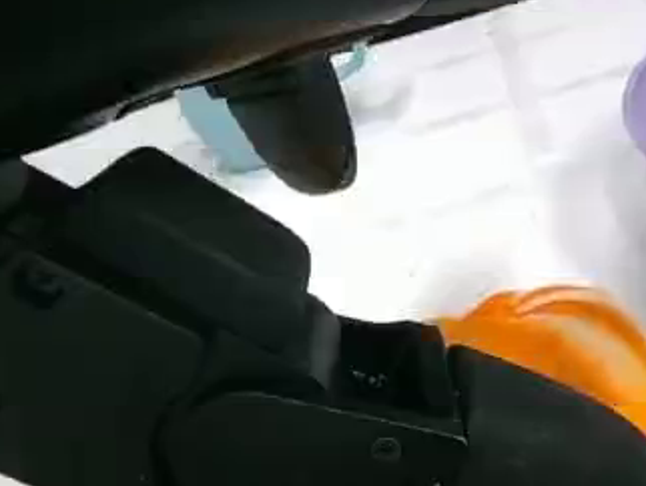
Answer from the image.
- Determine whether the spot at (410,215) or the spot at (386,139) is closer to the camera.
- the spot at (410,215)
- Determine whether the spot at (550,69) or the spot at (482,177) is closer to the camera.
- the spot at (482,177)
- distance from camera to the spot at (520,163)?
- 34.3 cm
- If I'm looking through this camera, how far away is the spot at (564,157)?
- 33.1 cm
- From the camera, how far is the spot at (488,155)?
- 36.2 cm
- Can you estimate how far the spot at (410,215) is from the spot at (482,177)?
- 3.8 cm
